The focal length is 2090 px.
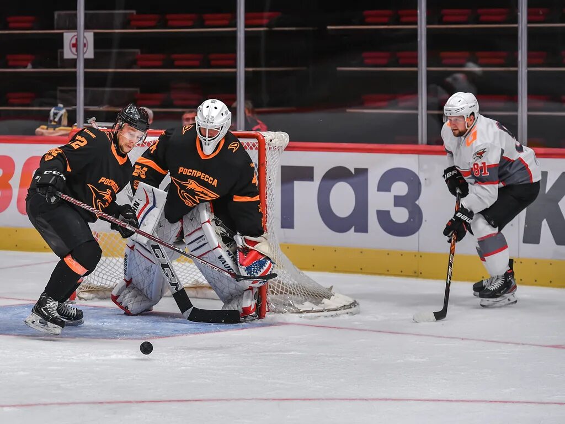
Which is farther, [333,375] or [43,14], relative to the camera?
[43,14]

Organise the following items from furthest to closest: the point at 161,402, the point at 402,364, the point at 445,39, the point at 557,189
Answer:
the point at 445,39, the point at 557,189, the point at 402,364, the point at 161,402

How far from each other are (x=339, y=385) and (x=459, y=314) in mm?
3141

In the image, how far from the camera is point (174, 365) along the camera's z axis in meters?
7.71

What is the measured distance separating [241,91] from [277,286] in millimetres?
4669

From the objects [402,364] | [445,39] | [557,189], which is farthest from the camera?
[445,39]

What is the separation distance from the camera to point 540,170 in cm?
1147

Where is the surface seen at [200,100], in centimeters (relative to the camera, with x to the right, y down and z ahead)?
(-77, -104, 1952)

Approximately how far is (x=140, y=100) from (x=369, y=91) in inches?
100

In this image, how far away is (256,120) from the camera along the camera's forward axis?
16.3 m

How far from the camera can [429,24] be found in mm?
17406

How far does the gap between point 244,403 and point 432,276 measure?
5784 mm

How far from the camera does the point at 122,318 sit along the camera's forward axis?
9711 millimetres

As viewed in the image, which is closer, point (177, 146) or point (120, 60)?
point (177, 146)

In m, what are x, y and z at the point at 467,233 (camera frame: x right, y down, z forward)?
(1.08, 0.13, 12.21)

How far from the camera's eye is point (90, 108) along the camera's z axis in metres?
16.5

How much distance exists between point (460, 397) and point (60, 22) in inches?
483

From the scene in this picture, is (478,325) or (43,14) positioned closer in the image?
(478,325)

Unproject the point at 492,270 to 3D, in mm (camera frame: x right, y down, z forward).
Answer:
(1068, 299, 10625)

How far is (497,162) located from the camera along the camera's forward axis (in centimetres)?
1033

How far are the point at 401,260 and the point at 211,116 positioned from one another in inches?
139

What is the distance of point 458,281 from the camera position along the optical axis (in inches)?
480

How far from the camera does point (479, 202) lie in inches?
407
